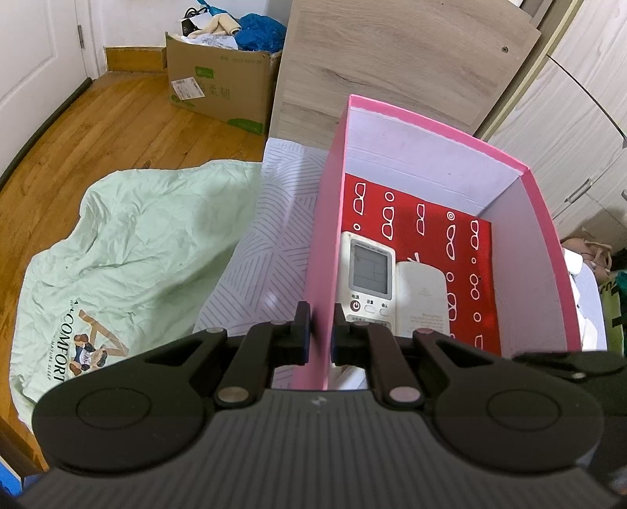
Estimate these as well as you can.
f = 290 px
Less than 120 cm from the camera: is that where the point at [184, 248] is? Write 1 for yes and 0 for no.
1
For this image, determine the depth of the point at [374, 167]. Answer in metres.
0.279 m
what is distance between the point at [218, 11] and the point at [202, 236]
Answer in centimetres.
71.5 cm
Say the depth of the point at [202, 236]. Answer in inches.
23.9 in
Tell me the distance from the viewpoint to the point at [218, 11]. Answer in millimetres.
659 mm
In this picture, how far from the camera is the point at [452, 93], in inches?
19.7 in
